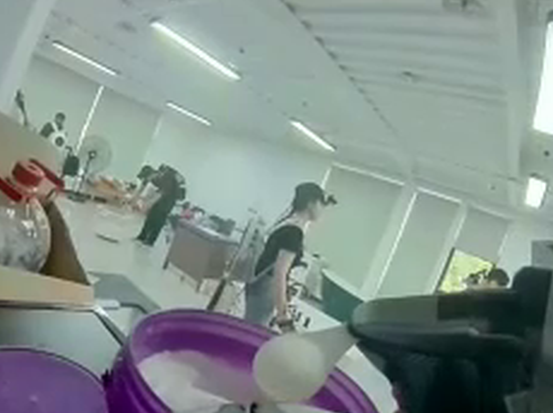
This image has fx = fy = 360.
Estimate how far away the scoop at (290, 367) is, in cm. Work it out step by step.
True span ≈ 5.5 cm
Edges: (253, 372), (336, 362)
Apparent span = √((336 − 253)² + (372 − 362)²) = 84 px
Distance from the camera = focal length × true span ÷ apparent span = 360 × 5.5 ÷ 84 = 23.6 cm
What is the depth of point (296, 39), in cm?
295.5
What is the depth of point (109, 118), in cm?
472.0
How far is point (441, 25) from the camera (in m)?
2.024
